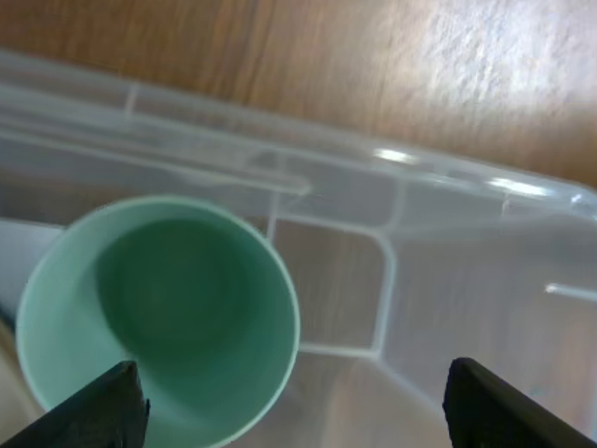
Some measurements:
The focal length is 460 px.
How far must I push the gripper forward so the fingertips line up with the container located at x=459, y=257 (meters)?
~0.171 m
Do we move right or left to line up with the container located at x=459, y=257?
right
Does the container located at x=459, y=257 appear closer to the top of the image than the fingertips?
yes
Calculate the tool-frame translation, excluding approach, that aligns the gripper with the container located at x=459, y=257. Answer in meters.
right: 0.098 m, down: 0.070 m
